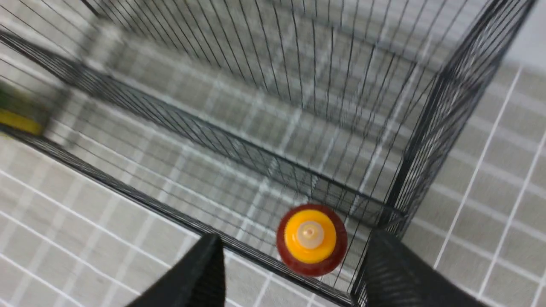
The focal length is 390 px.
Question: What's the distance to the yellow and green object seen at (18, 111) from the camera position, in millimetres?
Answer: 437

